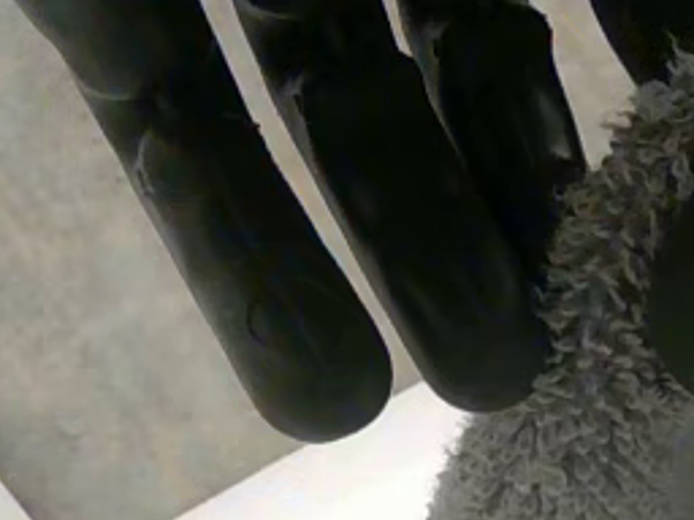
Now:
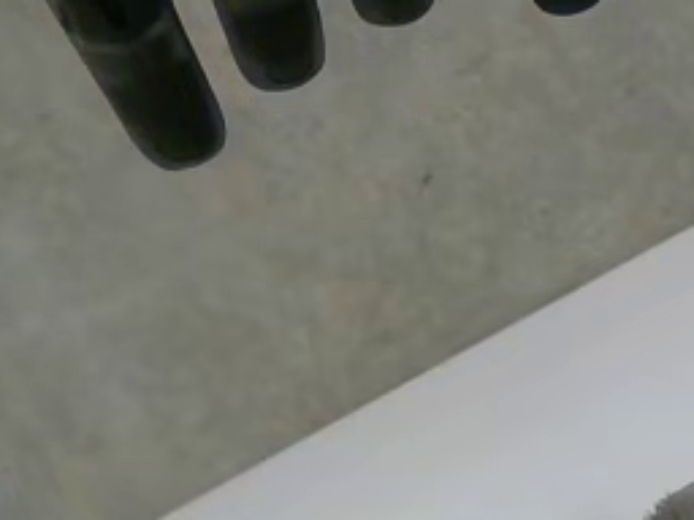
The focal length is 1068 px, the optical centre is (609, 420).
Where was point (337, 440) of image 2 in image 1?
[394, 410]
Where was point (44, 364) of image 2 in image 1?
[143, 344]
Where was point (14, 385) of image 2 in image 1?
[118, 363]
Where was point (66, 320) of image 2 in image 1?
[162, 306]
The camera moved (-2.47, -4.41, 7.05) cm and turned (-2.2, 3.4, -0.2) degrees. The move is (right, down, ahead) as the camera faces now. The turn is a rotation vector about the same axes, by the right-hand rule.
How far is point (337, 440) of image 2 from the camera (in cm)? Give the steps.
In image 1: (394, 410)
Lens distortion: small
Corrected for the turn = (394, 410) rotated by (2.2, -3.4, 0.2) degrees = (327, 368)
Parallax in y = 368 - 440 = -72 px
Pixels from centre = 368 - 420 = -52 px
Depth = (focal length * move down - pixels from centre * move ahead) / parallax = (1068 * (-4.41) - (-52) * 7.05) / (-72) = (-4709.88 - (-366.6)) / (-72) = -4343.28 / (-72) = 60.3 cm
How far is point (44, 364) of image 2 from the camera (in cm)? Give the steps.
In image 1: (143, 344)
Lens distortion: small
Corrected for the turn = (143, 344) rotated by (2.2, -3.4, 0.2) degrees = (64, 298)
Parallax in y = 298 - 364 = -66 px
Pixels from centre = 298 - 420 = -122 px
Depth = (focal length * move down - pixels from centre * move ahead) / parallax = (1068 * (-4.41) - (-122) * 7.05) / (-66) = (-4709.88 - (-860.1)) / (-66) = -3849.78 / (-66) = 58.3 cm
